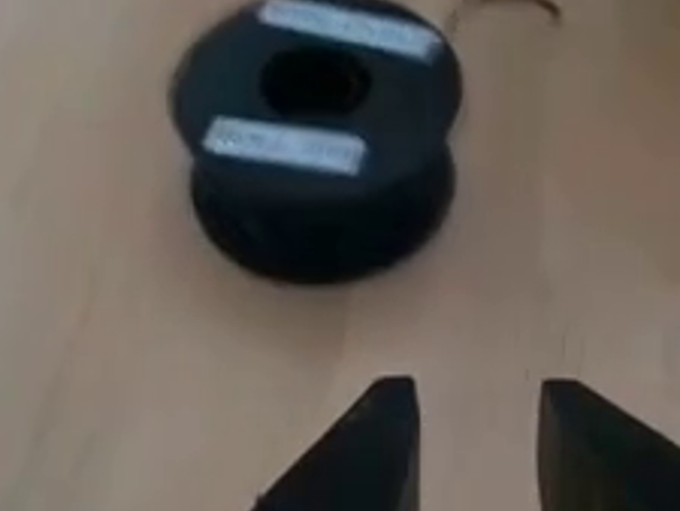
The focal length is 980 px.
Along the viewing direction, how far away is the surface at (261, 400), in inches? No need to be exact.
8in.

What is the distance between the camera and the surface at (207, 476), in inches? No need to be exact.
8in.

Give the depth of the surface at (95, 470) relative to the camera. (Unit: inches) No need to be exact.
8in.

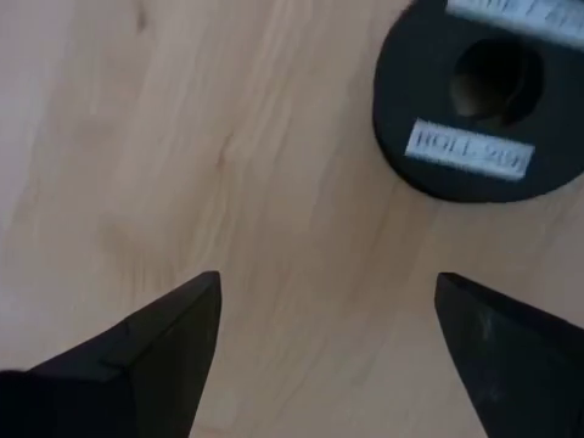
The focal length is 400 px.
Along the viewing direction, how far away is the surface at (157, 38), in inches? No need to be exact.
6in.

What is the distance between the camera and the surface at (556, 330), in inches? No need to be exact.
3in.

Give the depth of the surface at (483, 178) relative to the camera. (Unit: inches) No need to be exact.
4in.

